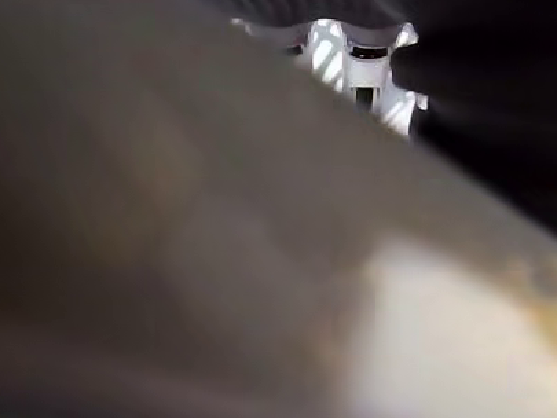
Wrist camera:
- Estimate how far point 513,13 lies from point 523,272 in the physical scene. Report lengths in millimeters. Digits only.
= 45
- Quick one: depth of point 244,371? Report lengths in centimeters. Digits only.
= 6.2
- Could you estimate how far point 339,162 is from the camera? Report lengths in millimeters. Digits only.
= 52
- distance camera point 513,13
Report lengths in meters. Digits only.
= 0.060
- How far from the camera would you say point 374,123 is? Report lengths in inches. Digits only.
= 2.4
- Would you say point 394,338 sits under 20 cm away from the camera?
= yes
